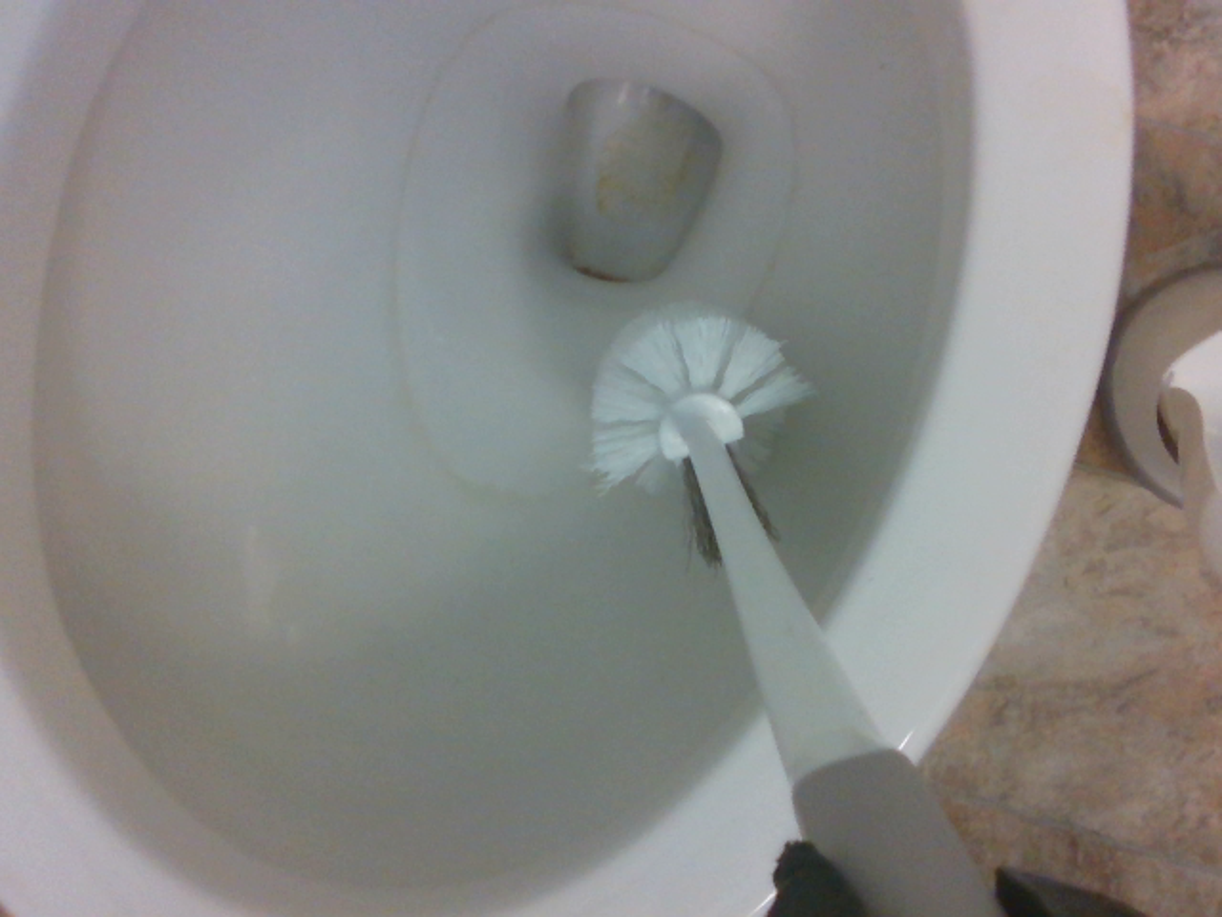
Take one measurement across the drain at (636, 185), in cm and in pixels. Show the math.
Physical size ≈ 9.4 cm
Edges: (624, 282), (649, 87)
Size in pixels = sqrt((649 - 624)^2 + (282 - 87)^2) = 197 px
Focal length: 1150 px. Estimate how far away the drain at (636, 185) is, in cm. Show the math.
Distance = focal length * physical size / size in pixels = 1150 * 9.4 / 197 = 54.9 cm
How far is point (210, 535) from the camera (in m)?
0.415
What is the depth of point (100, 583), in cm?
36.6
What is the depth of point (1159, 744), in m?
0.633
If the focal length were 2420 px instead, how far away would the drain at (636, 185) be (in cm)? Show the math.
Distance = focal length * physical size / size in pixels = 2420 * 9.4 / 197 = 115.5 cm
